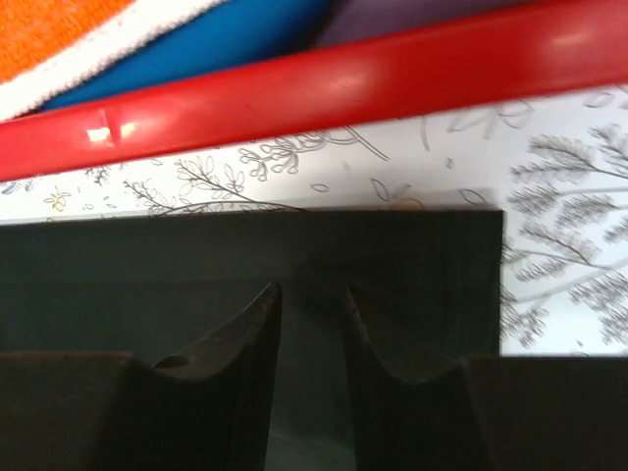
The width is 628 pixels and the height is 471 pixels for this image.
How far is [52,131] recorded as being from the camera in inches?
3.41

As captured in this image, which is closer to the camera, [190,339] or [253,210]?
[253,210]

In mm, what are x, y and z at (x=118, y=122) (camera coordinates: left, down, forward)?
(41, -25, 81)

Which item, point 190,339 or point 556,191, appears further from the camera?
point 190,339

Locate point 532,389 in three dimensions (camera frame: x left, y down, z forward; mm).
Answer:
(-18, 13, 32)

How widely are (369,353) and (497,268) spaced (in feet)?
0.284

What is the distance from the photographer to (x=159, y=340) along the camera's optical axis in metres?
0.209

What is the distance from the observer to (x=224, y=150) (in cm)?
16.3

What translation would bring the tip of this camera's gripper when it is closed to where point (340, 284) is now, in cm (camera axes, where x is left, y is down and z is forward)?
(-1.2, 0.0, 1.8)

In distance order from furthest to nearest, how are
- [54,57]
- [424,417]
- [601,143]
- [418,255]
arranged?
[418,255] → [601,143] → [54,57] → [424,417]

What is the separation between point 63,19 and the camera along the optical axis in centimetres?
7.4

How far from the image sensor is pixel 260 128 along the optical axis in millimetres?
73

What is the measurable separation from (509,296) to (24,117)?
0.164 m

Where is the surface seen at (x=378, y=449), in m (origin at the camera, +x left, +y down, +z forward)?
(-0.011, 0.037, 0.067)

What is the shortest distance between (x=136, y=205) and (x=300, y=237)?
8.4cm

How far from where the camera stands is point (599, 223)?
0.431 feet

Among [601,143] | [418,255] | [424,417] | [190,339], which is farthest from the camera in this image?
[190,339]

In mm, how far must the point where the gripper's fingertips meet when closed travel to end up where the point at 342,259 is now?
22

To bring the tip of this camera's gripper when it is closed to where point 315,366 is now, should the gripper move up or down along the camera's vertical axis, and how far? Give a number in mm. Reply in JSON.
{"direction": "down", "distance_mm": 42}

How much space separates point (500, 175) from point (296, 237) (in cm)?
8.2

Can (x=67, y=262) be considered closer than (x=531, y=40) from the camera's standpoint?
No

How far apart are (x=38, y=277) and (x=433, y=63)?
0.245m

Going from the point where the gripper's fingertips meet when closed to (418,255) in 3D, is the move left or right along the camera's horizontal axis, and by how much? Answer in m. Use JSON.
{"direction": "right", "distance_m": 0.043}

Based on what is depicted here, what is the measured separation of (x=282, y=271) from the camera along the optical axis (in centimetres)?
17.4

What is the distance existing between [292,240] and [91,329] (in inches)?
5.59

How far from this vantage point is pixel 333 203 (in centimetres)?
15.6

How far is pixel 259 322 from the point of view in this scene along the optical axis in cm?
10.1
